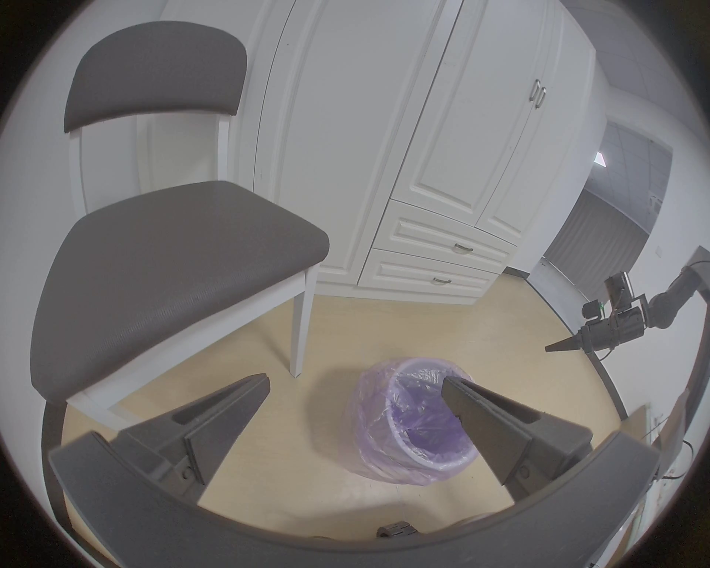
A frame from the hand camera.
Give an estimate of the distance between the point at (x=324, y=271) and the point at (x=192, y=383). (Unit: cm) 56.2 centimeters
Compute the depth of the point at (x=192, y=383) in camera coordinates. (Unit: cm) 39.0 centimeters
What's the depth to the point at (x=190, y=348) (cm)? 15.7 centimeters
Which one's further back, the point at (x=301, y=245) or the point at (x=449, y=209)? The point at (x=449, y=209)
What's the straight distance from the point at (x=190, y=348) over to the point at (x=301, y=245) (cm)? 17.4 centimeters
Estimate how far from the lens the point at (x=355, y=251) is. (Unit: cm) 67.1 centimeters
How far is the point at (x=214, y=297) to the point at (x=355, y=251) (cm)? 55.8 centimeters
